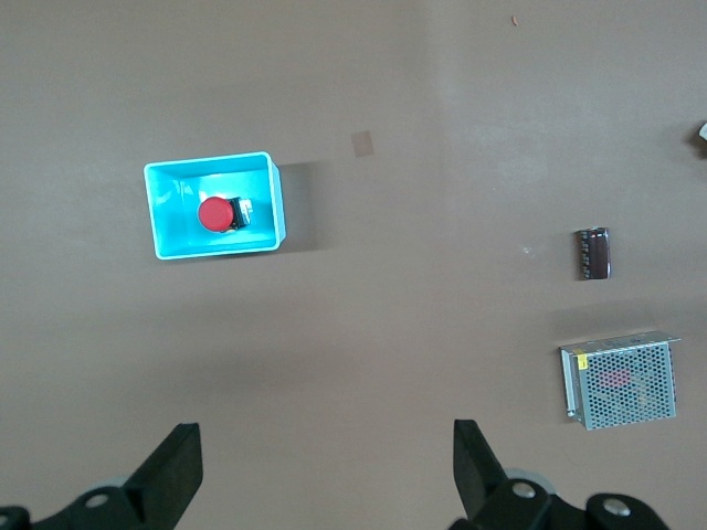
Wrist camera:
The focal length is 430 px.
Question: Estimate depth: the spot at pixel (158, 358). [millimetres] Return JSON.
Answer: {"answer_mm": 572}

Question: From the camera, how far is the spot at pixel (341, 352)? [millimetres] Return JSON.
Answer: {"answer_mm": 561}

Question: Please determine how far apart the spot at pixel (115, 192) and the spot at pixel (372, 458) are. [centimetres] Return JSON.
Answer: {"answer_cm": 48.7}

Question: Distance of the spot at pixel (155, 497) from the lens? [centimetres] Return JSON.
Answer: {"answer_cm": 11.7}

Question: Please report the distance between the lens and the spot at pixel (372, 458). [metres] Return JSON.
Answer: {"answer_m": 0.577}

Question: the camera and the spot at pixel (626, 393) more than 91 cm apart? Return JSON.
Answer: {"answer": false}

